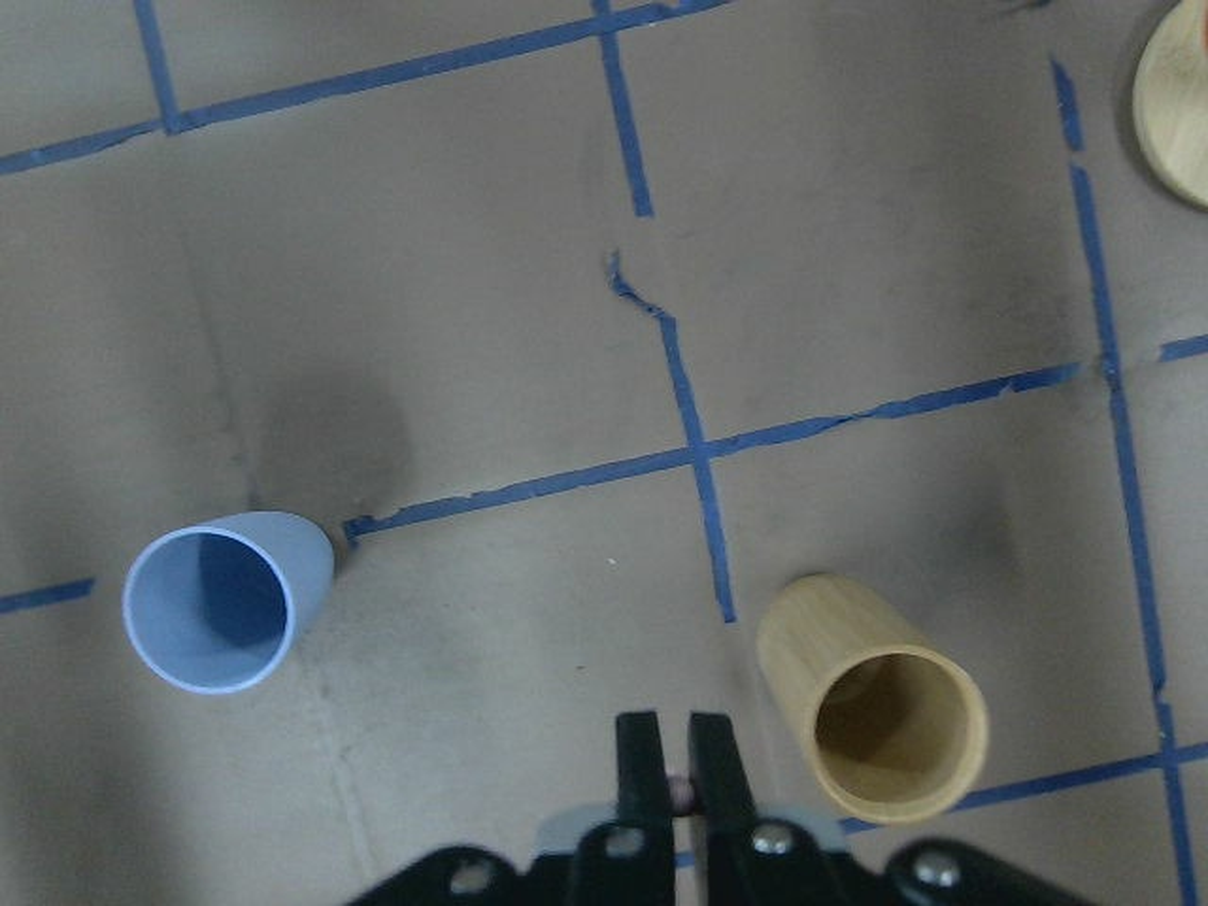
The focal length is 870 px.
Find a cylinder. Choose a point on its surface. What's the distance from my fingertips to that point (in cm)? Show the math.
Where the fingertips would meet: at (674, 774), depth ≈ 16.0 cm
Cylinder: at (888, 718), depth ≈ 46.2 cm
Forward = object depth - fingertip depth = 46.2 - 16.0 = 30.2 cm
Right of the fingertips ≈ 13.4 cm
Down from the fingertips ≈ 8.4 cm
Straight-line distance = √(forward² + right² + down²) = √(30.2² + 13.4² + 8.4²) = 34.1 cm
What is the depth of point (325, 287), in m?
0.485
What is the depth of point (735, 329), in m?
0.486
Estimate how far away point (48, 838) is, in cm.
52.7
